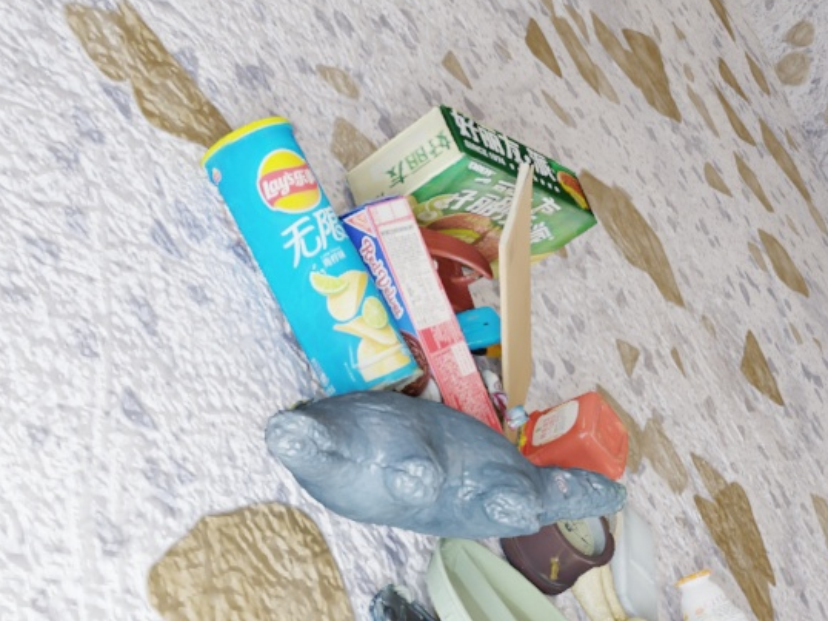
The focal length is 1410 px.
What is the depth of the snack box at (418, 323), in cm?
106.4
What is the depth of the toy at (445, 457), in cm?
94.4
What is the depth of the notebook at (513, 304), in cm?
118.8
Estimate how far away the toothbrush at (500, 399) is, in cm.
107.3
